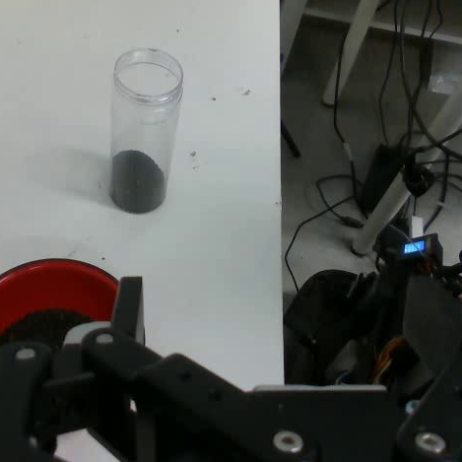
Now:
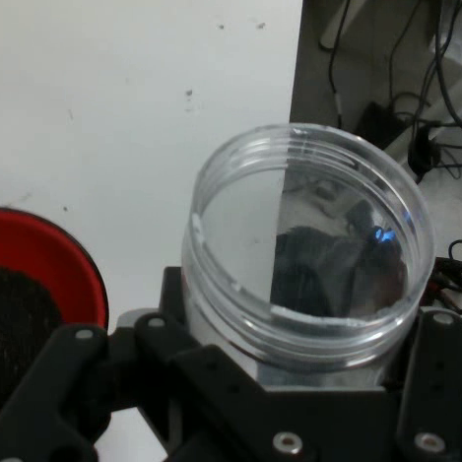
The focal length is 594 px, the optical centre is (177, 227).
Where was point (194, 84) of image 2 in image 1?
[197, 146]
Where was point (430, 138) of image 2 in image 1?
[418, 162]
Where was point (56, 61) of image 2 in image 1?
[84, 146]
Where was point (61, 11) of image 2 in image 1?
[83, 108]
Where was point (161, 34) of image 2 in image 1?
[165, 113]
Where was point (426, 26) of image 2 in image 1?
[420, 69]
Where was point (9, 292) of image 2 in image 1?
[66, 326]
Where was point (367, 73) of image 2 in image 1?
[371, 120]
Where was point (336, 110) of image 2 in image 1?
[347, 158]
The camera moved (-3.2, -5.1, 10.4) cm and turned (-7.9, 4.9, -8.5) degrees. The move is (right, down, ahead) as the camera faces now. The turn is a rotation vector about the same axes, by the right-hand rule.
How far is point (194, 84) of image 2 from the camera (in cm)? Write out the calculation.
In image 1: (197, 146)
Lens distortion: small
Corrected for the turn = (197, 146) rotated by (7.9, -4.9, 8.5) degrees = (164, 61)
Parallax in x = 164 - 194 = -30 px
Pixels from centre = 164 - 177 = -13 px
Depth = (focal length * move right - pixels from centre * move ahead) / parallax = (594 * (-3.2) - (-13) * 10.4) / (-30) = (-1900.8 - (-135.2)) / (-30) = -1765.6 / (-30) = 58.9 cm
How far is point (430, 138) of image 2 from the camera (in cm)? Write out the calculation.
In image 1: (418, 162)
Lens distortion: small
Corrected for the turn = (418, 162) rotated by (7.9, -4.9, 8.5) degrees = (378, 114)
Parallax in x = 378 - 430 = -52 px
Pixels from centre = 378 - 177 = 201 px
Depth = (focal length * move right - pixels from centre * move ahead) / parallax = (594 * (-3.2) - 201 * 10.4) / (-52) = (-1900.8 - 2090.4) / (-52) = -3991.2 / (-52) = 76.8 cm
